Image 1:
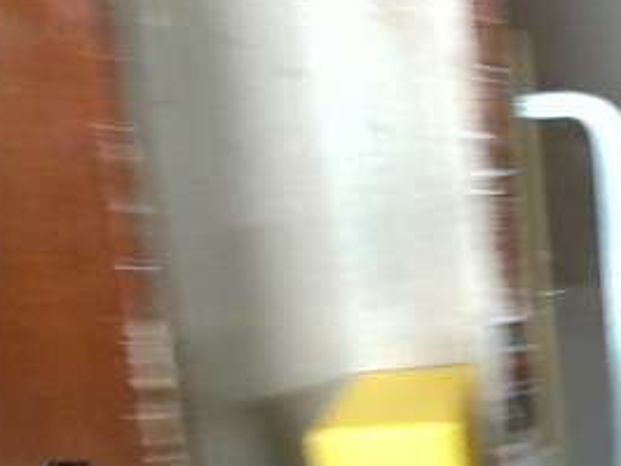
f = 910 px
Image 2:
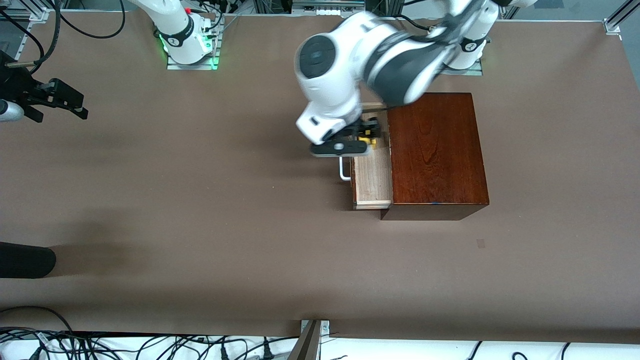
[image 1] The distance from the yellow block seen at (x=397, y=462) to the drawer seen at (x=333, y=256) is 77 mm.
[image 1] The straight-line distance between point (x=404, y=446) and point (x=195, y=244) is 96 mm.
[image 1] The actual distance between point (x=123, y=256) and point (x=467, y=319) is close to 121 mm.
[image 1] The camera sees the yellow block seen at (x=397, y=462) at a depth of 294 mm.
